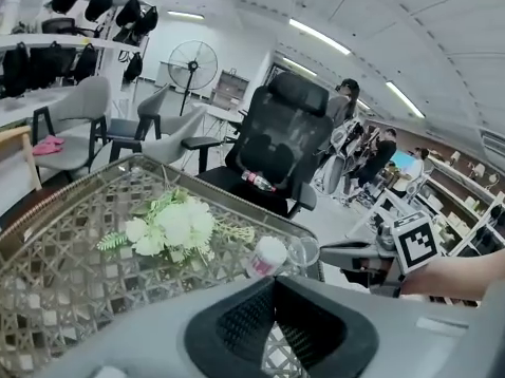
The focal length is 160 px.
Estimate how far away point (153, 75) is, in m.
3.353
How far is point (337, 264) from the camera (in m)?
0.248
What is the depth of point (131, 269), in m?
0.195
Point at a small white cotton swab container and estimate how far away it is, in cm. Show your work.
Position in the image: (266, 258)
Edges: (252, 252), (282, 267)
Size in the image = sqrt((282 - 252)^2 + (267 - 252)^2) = 34 px
Physical size: about 5.5 cm
Distance from the camera = focal length * physical size / size in the image = 160 * 5.5 / 34 = 25.9 cm
